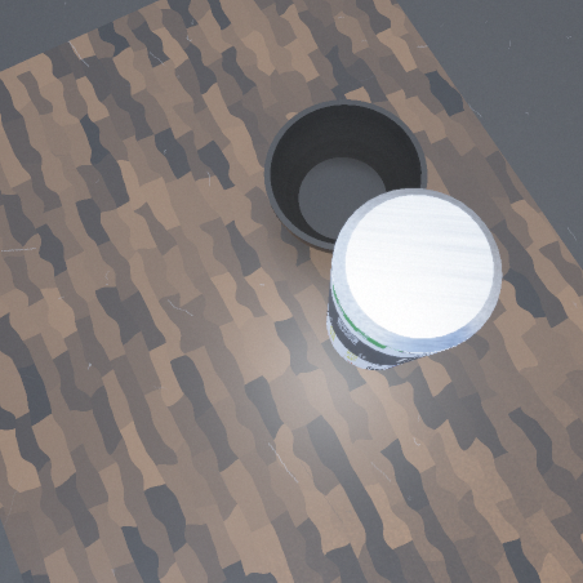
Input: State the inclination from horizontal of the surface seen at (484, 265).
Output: Around 0 deg
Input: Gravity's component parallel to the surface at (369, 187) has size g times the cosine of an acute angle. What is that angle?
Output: Around 90 deg
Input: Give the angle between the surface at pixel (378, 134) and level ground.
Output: Around 71 deg
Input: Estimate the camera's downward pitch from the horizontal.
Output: Around 78 deg
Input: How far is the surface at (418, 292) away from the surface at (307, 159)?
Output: Around 163 millimetres
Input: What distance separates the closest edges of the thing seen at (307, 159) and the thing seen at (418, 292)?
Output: Around 6 millimetres
